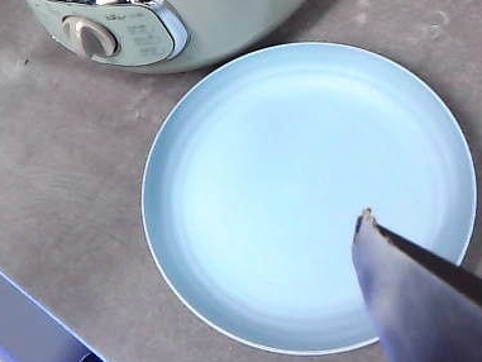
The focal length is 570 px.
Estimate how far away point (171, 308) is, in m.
0.370
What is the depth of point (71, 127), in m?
0.463
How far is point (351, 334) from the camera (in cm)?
31.6
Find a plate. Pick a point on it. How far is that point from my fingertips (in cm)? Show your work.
Where the fingertips would meet: at (156, 231), depth ≈ 13.4 cm
Plate: at (296, 136), depth ≈ 38.5 cm
Ahead = object depth - fingertip depth = 38.5 - 13.4 = 25.1 cm
Right of the fingertips ≈ 9.4 cm
Down from the fingertips ≈ -1.6 cm
Distance = sqrt(ahead^2 + right^2 + down^2) = sqrt(25.1^2 + 9.4^2 + (-1.6)^2) = 26.9 cm
